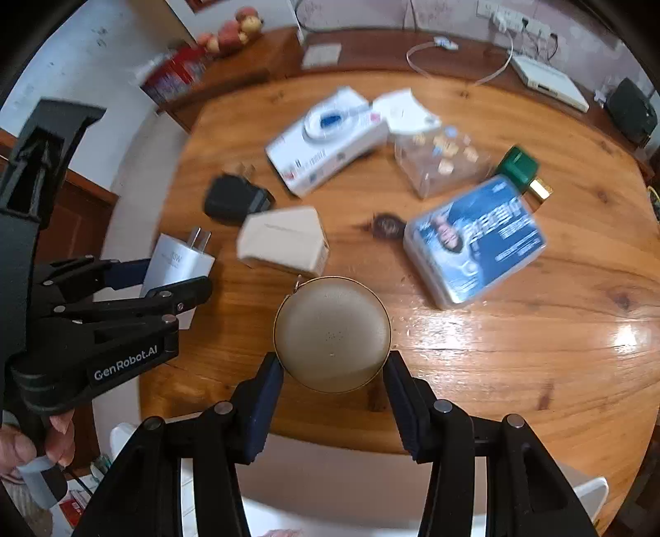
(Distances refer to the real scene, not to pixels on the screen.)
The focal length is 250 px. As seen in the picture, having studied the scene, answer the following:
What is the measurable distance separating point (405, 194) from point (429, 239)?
6.1cm

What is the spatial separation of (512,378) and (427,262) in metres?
0.114

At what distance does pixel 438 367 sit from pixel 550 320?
0.106 meters

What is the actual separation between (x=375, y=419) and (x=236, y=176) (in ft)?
0.725

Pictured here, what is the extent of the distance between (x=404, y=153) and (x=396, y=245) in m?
0.077

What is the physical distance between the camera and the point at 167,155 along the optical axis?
1169mm

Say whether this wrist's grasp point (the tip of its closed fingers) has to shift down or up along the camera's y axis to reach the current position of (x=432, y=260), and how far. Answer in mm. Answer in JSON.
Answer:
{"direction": "up", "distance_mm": 55}

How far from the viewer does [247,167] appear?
0.713 ft

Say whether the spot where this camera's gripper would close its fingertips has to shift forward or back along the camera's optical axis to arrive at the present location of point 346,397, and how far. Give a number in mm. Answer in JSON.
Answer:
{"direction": "forward", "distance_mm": 41}

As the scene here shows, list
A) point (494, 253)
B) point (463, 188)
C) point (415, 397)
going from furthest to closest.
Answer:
point (463, 188), point (494, 253), point (415, 397)

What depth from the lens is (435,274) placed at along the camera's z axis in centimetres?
14.4

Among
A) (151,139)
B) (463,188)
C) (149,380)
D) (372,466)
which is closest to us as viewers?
(372,466)

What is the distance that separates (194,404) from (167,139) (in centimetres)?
182.6

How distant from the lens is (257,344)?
0.189 metres

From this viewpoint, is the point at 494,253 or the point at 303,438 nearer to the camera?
the point at 494,253

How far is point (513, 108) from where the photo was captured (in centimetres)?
17.8

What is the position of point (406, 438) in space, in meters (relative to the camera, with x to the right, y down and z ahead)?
(0.025, 0.050, 0.074)

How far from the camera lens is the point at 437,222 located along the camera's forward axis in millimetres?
145

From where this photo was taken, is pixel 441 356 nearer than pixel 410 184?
Yes

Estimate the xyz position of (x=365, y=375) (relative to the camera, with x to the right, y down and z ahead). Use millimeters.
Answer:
(13, 36, 104)

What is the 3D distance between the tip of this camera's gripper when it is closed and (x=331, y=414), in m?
0.066

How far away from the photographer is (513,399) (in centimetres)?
14.7

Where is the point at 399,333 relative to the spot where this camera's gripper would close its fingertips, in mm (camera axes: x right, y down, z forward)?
(44, -8, 43)

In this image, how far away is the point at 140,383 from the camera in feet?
0.673

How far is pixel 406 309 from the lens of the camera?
17.3cm

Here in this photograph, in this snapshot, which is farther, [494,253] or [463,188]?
[463,188]

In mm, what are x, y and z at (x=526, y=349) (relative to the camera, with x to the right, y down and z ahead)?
(147, 44, 151)
